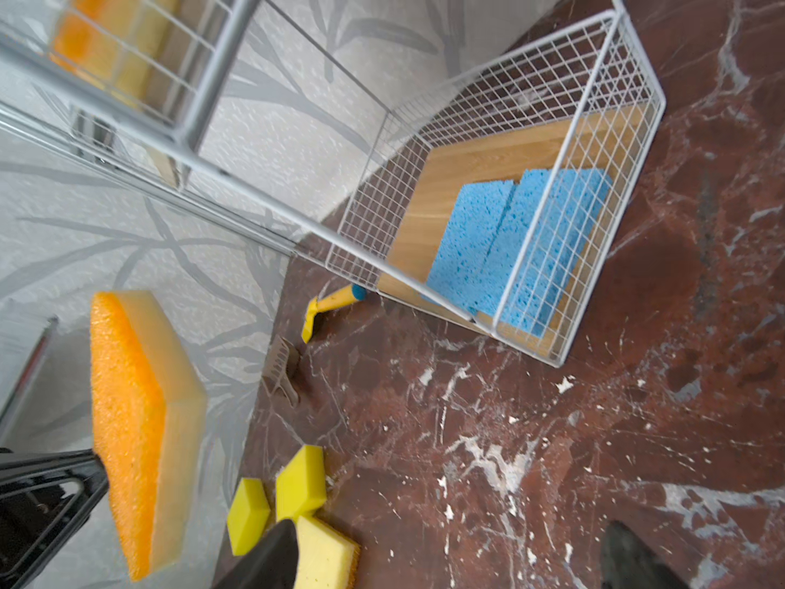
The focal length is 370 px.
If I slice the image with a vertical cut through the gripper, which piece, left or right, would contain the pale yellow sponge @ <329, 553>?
left

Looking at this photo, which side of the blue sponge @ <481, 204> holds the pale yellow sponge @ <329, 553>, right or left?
left

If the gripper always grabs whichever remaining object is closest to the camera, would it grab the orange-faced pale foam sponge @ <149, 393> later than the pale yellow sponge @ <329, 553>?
no

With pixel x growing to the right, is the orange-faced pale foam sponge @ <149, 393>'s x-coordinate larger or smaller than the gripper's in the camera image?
smaller

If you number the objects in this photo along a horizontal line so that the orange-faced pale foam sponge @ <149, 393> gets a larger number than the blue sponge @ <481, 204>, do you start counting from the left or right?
right

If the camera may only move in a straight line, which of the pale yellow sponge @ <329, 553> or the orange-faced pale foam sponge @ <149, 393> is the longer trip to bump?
the pale yellow sponge

